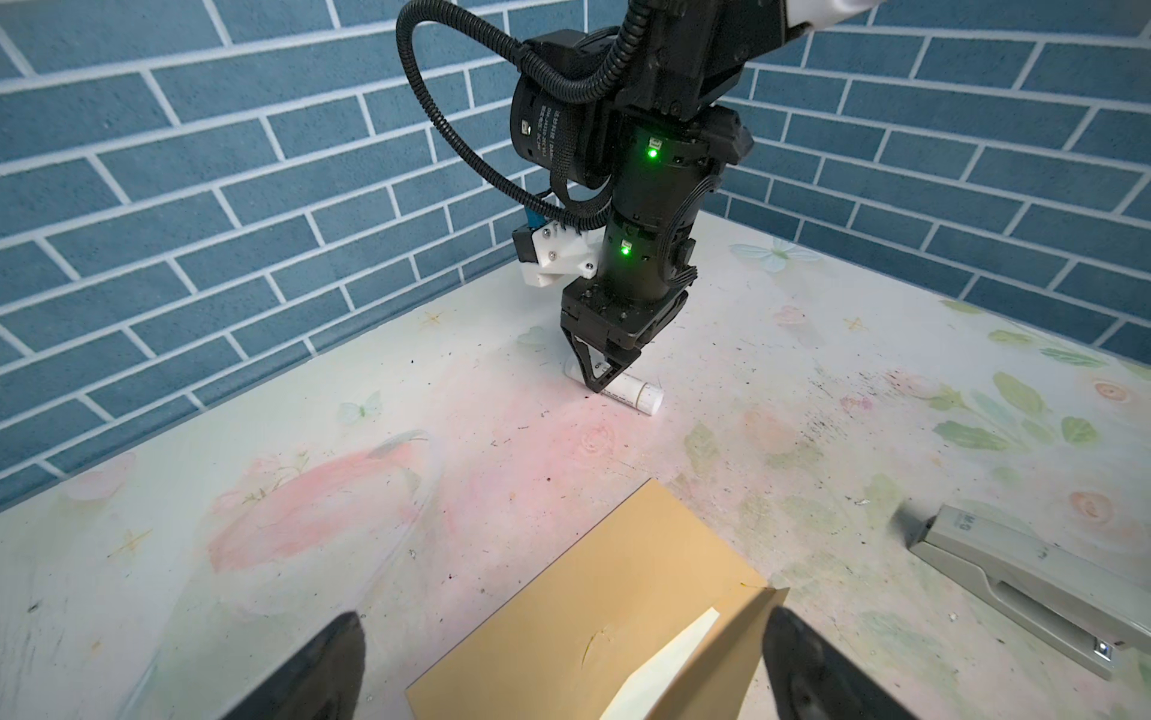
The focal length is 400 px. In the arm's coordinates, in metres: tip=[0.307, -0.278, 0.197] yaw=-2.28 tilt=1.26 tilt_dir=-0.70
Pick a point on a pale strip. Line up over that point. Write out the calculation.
Pale strip: at (676, 650)
Where the gripper would land: below the image
Gap right in the image ≈ 0.070 m
Gap up in the image ≈ 0.046 m
Image right, in the arm's axes = (cos(yaw), sin(yaw)) = (cos(-2.28), sin(-2.28)) = (-0.651, -0.759)
Image up, in the arm's axes = (-sin(yaw), cos(yaw)) = (0.759, -0.651)
Move = gap right · image right + gap up · image up = 0.070 · (-0.651, -0.759) + 0.046 · (0.759, -0.651) = (-0.011, -0.083) m
Target = tip + move = (0.307, -0.278) + (-0.011, -0.083) = (0.296, -0.361) m
Length of the move = √((-0.011)² + (-0.083)²) = 0.084 m
Lined up before the move (within 0.02 m)? 0.084 ≥ 0.02, so no
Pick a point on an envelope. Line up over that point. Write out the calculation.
Envelope: at (623, 560)
Where the gripper would land: below the image
Gap right in the image ≈ 0.042 m
Gap up in the image ≈ 0.101 m
Image right, in the arm's axes = (cos(yaw), sin(yaw)) = (cos(-2.28), sin(-2.28)) = (-0.651, -0.759)
Image up, in the arm's axes = (-sin(yaw), cos(yaw)) = (0.759, -0.651)
Move = gap right · image right + gap up · image up = 0.042 · (-0.651, -0.759) + 0.101 · (0.759, -0.651) = (0.049, -0.098) m
Target = tip + move = (0.307, -0.278) + (0.049, -0.098) = (0.356, -0.376) m
Length of the move = √(0.049² + (-0.098)²) = 0.110 m
Lined up before the move (within 0.02 m)? 0.110 ≥ 0.02, so no
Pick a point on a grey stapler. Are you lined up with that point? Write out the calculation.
Grey stapler: at (1028, 580)
Where the gripper would land: below the image
Gap right in the image ≈ 0.277 m
Gap up in the image ≈ 0.066 m
Image right, in the arm's axes = (cos(yaw), sin(yaw)) = (cos(-2.28), sin(-2.28)) = (-0.651, -0.759)
Image up, in the arm's axes = (-sin(yaw), cos(yaw)) = (0.759, -0.651)
Move = gap right · image right + gap up · image up = 0.277 · (-0.651, -0.759) + 0.066 · (0.759, -0.651) = (-0.130, -0.253) m
Target = tip + move = (0.307, -0.278) + (-0.130, -0.253) = (0.177, -0.531) m
Length of the move = √((-0.130)² + (-0.253)²) = 0.284 m
Lined up (within 0.02 m)? 0.284 ≥ 0.02, so no
